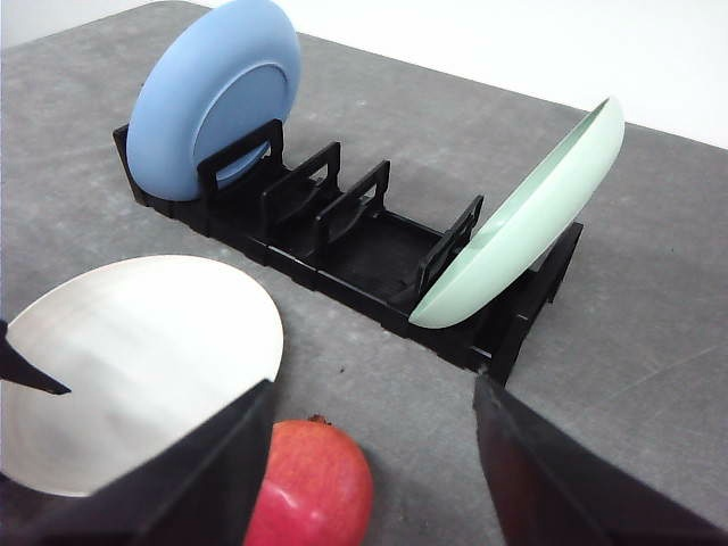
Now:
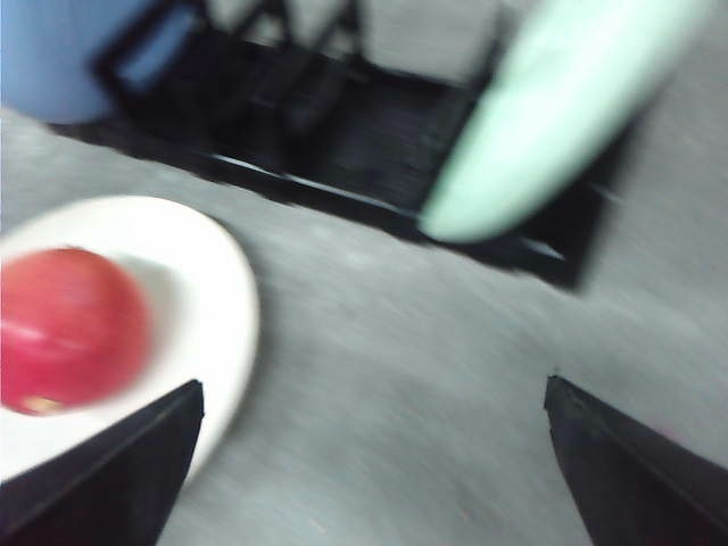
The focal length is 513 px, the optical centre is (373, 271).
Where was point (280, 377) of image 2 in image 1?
[285, 404]
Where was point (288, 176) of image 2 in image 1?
[318, 270]
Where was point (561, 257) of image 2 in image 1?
[489, 356]
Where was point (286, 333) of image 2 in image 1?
[294, 376]
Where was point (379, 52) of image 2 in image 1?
[389, 203]
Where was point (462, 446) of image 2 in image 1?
[406, 472]
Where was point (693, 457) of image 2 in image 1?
on the gripper
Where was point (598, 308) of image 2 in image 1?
hidden
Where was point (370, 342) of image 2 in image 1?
[354, 393]
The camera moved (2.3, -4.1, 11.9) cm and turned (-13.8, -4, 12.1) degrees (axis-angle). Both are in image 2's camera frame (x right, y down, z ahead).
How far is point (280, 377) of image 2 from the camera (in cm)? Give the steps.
In image 1: (285, 404)
Lens distortion: small
Without the rotation = (285, 404) rotated by (13.8, 4, -12.1) degrees = (340, 289)
Shift in y = 289 − 377 = -88 px
Pixels from centre = 289 − 271 = 18 px
Depth = (focal length × move down − pixels from centre × move ahead) / shift = (513 × (-4.1) − 18 × 11.9) / (-88) = (-2103.3 − 214.2) / (-88) = -2317.5 / (-88) = 26.3 cm
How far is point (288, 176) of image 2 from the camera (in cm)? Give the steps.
In image 1: (318, 270)
Lens distortion: small
Without the rotation = (318, 270) rotated by (13.8, 4, -12.1) degrees = (341, 153)
Shift in x = 341 − 288 = 53 px
Pixels from centre = 341 − 373 = -32 px
Depth = (focal length × move right − pixels from centre × move ahead) / shift = (513 × 2.3 − (-32) × 11.9) / 53 = (1179.9 − (-380.8)) / 53 = 1560.7 / 53 = 29.4 cm
